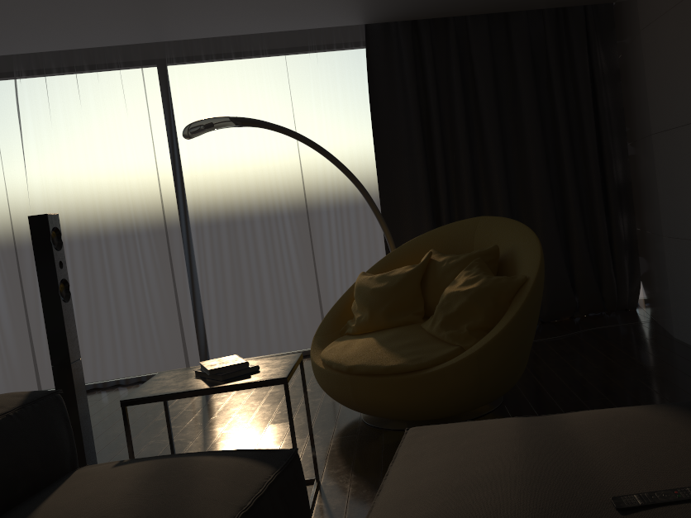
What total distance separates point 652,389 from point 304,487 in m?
2.17

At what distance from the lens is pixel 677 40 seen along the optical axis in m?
4.03

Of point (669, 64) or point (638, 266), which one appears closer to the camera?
point (669, 64)

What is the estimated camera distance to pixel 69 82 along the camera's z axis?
588 centimetres

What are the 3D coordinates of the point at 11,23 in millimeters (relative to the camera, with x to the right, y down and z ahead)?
(-1976, -1416, 4649)

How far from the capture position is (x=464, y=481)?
1.82 metres

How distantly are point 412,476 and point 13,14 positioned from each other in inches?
150

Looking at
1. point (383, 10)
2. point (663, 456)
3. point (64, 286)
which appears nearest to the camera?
point (663, 456)

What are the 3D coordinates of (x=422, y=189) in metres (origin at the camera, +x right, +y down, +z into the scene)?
(0.60, -0.54, 5.58)

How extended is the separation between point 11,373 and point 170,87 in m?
2.49

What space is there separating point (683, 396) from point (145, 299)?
4.12m

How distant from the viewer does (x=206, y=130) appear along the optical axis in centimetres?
430

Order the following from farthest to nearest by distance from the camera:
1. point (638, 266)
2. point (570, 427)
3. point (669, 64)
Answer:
1. point (638, 266)
2. point (669, 64)
3. point (570, 427)

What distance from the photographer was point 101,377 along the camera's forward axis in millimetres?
5990

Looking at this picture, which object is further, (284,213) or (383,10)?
(284,213)

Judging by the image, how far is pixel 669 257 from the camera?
4625 mm

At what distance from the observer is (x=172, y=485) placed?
2145 millimetres

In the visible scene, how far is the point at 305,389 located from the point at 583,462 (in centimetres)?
160

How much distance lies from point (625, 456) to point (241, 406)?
3.31 metres

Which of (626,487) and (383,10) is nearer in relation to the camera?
(626,487)

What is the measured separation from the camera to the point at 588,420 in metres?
2.11

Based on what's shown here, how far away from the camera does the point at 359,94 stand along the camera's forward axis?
594cm

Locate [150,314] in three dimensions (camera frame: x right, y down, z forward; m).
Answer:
(-1.51, 0.43, 6.00)
